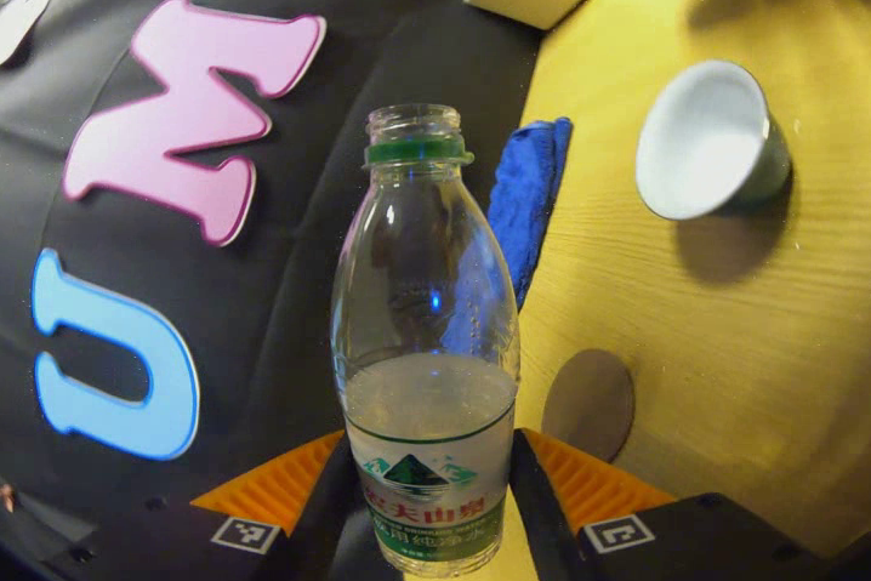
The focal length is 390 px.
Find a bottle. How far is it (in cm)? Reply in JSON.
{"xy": [425, 312], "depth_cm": 9.8}
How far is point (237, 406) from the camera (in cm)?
44.7
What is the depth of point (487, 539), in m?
0.111
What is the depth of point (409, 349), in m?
0.098
